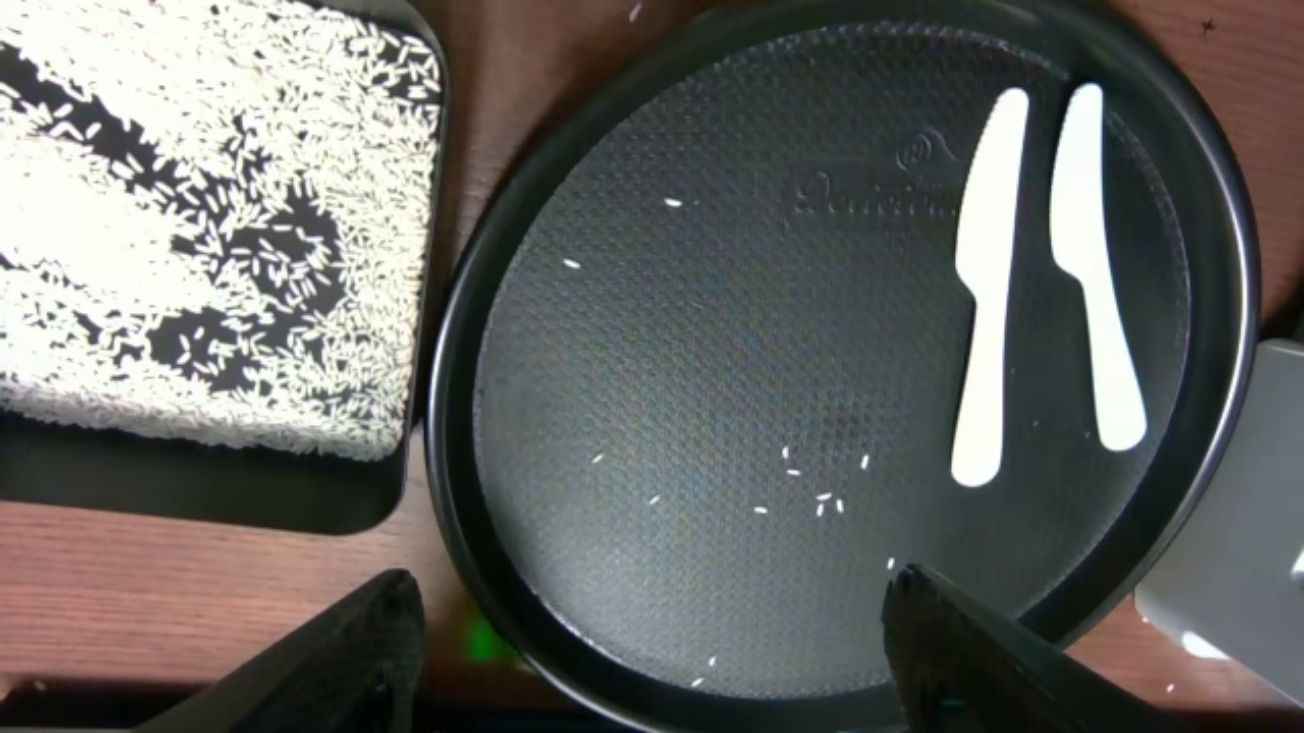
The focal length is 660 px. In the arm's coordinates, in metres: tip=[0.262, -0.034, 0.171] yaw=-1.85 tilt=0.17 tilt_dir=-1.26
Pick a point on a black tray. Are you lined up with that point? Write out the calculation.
Black tray: at (70, 467)
Where the gripper would land: (589, 294)
Error right in the picture ≈ -0.195 m
Error up in the picture ≈ -0.057 m
Picture right, in the arm's axes = (cos(yaw), sin(yaw)) = (cos(-1.85), sin(-1.85)) = (-0.276, -0.961)
Picture up, in the arm's axes = (-sin(yaw), cos(yaw)) = (0.961, -0.276)
Move = error right × picture right + error up × picture up = -0.195 × (-0.276, -0.961) + (-0.057) × (0.961, -0.276) = (-0.001, 0.203) m
New position = tip + move = (0.262, -0.034) + (-0.001, 0.203) = (0.261, 0.169) m
Length of the move = √((-0.001)² + 0.203²) = 0.203 m
Lined up (within 0.02 m)? 0.203 ≥ 0.02, so no
